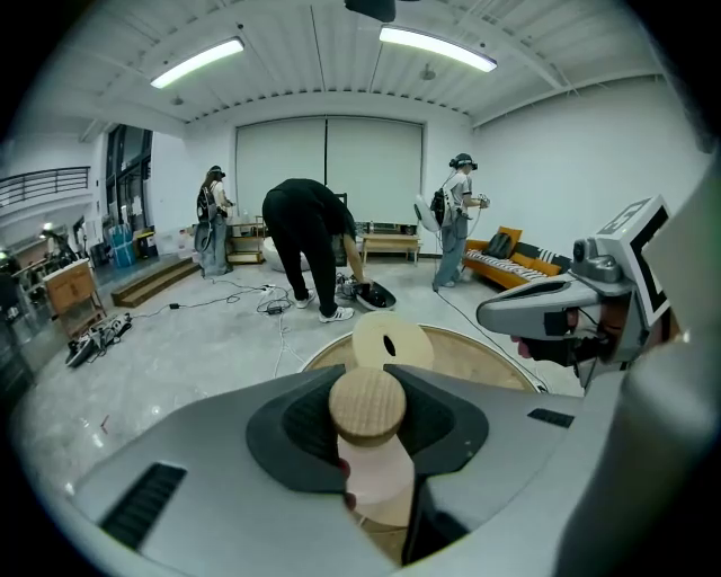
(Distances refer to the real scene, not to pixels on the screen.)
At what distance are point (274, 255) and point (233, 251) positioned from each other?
1.34m

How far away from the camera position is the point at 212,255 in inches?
87.65

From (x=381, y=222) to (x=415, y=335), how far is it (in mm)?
3149

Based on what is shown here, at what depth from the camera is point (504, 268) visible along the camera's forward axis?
1710 millimetres

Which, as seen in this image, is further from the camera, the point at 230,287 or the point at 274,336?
the point at 230,287

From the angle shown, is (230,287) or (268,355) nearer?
(268,355)

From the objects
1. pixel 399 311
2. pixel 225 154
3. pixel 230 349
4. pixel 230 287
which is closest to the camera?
pixel 230 349

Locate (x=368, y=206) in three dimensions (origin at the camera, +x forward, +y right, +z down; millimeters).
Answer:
(3065, 130, -1492)

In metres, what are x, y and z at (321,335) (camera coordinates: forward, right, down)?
(1.174, -0.290, 0.360)

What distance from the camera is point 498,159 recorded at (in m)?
2.06

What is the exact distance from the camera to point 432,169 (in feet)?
8.82

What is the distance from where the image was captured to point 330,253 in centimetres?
107.3

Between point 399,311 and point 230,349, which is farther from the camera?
point 399,311

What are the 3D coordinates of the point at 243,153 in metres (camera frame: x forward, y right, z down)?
(2.378, -2.260, -2.517)

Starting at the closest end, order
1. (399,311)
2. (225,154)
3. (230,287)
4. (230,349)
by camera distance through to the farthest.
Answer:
(230,349) → (399,311) → (230,287) → (225,154)

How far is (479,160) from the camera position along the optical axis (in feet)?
8.18

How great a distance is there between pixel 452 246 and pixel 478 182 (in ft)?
7.39

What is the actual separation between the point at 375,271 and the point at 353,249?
1265 mm

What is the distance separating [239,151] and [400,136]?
3.09 metres

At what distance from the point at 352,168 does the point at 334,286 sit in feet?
8.72

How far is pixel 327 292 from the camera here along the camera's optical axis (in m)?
1.17

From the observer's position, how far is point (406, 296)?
1.79m

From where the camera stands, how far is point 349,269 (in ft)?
8.32
